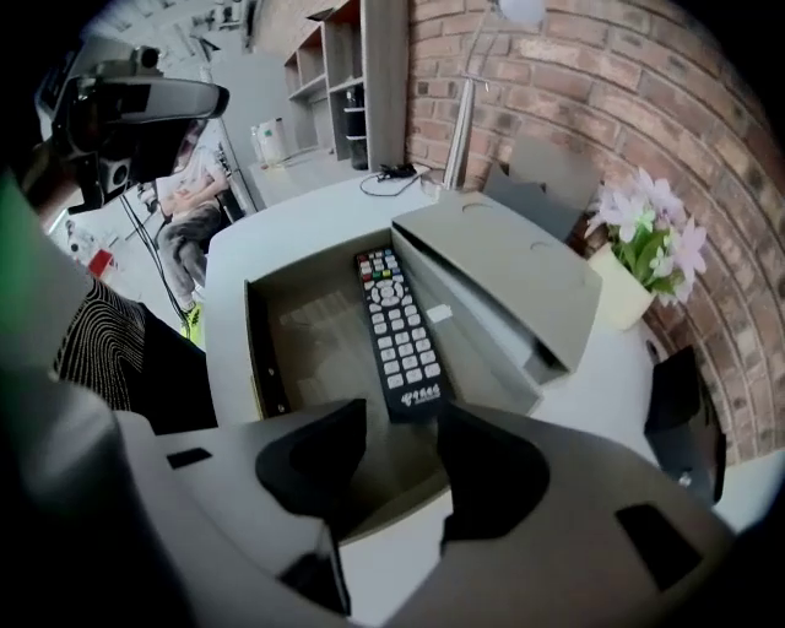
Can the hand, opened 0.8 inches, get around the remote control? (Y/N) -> N
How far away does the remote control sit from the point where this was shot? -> Approximately 5.4 inches
